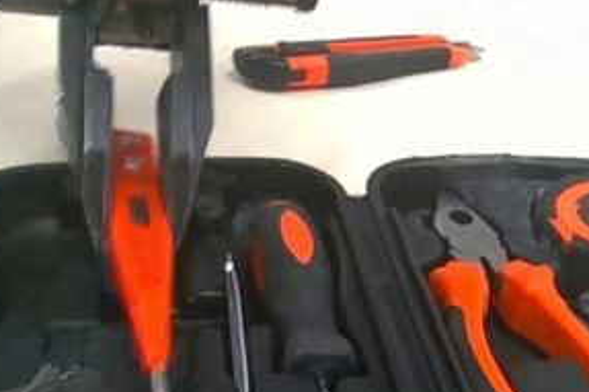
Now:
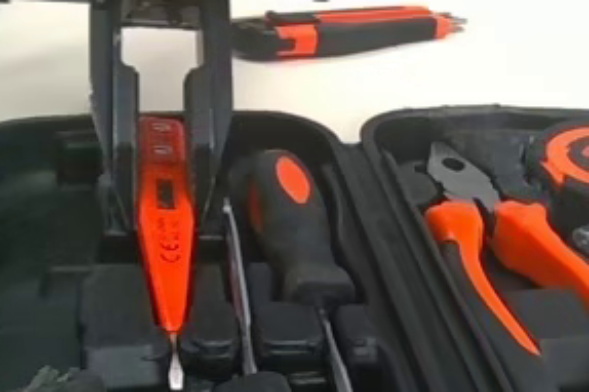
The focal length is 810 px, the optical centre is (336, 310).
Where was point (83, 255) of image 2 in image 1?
[83, 311]
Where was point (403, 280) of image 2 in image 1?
[405, 351]
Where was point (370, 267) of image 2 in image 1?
[372, 336]
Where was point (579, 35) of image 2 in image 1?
out of view
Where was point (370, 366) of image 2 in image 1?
out of view
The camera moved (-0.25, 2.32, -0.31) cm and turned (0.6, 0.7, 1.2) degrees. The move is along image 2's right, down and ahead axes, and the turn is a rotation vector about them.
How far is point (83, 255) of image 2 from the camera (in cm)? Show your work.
Match in image 1: (83, 311)
Lens distortion: small
Corrected for the turn = (83, 311) rotated by (-0.6, -0.7, -1.2) degrees = (72, 325)
Disparity in y = 325 - 255 = 70 px
Pixels from centre = 325 - 310 = 15 px
Depth = (focal length * move down - pixels from centre * move ahead) / disparity = (810 * 2.32 - 15 * (-0.31)) / 70 = (1879.2 - (-4.65)) / 70 = 1883.85 / 70 = 26.9 cm
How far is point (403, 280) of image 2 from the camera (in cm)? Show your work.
Match in image 1: (405, 351)
Lens distortion: small
Corrected for the turn = (405, 351) rotated by (-0.6, -0.7, -1.2) degrees = (396, 358)
Disparity in y = 358 - 280 = 78 px
Pixels from centre = 358 - 310 = 48 px
Depth = (focal length * move down - pixels from centre * move ahead) / disparity = (810 * 2.32 - 48 * (-0.31)) / 78 = (1879.2 - (-14.88)) / 78 = 1894.08 / 78 = 24.3 cm
